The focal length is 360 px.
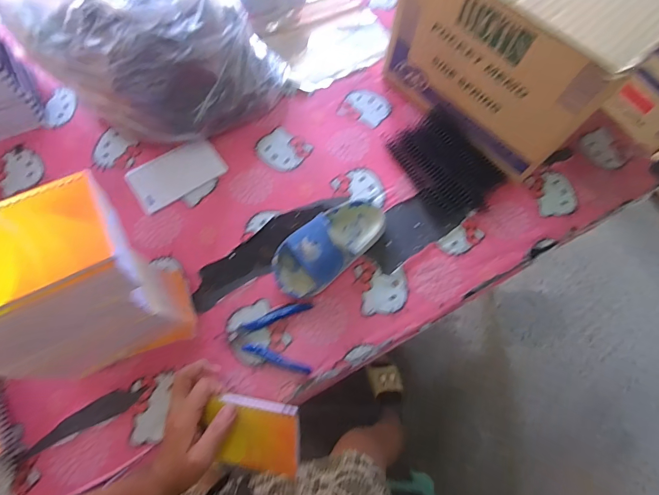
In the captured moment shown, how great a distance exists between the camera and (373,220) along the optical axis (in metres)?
0.517

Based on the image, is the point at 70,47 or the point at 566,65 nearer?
the point at 566,65

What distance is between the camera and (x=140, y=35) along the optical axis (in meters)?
0.427

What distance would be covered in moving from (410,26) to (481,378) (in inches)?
45.89

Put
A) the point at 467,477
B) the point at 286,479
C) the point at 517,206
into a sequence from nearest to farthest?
the point at 517,206, the point at 286,479, the point at 467,477

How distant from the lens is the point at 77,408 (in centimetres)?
43.4

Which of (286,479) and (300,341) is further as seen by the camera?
(286,479)

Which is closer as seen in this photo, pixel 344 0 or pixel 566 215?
pixel 566 215

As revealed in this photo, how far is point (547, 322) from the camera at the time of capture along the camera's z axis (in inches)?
54.20

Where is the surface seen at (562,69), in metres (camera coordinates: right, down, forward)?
(0.267, -0.203, 0.411)

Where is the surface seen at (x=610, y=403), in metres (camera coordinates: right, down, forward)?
(0.975, 0.542, 1.246)

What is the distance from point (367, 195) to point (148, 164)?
34.3cm

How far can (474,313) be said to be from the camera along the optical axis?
134.1 centimetres

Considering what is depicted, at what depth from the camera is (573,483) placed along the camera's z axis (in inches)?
47.12

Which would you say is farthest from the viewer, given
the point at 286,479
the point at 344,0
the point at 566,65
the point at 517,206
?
the point at 344,0

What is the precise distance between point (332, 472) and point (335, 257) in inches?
15.49

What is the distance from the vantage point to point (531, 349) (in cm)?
131.1

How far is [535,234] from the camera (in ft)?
1.764

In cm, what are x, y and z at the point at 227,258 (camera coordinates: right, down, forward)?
(-14.5, 1.6, 51.0)

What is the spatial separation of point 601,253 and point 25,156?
71.31 inches

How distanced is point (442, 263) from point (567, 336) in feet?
3.870

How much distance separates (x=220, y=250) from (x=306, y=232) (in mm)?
131

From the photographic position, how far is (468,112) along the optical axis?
1.799 ft
